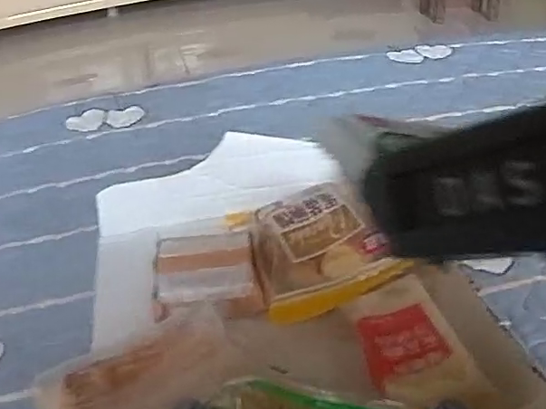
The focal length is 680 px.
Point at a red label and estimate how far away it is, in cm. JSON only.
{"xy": [399, 344], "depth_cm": 24.5}
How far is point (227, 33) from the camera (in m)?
2.089
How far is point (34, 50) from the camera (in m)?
2.096
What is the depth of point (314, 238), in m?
0.307
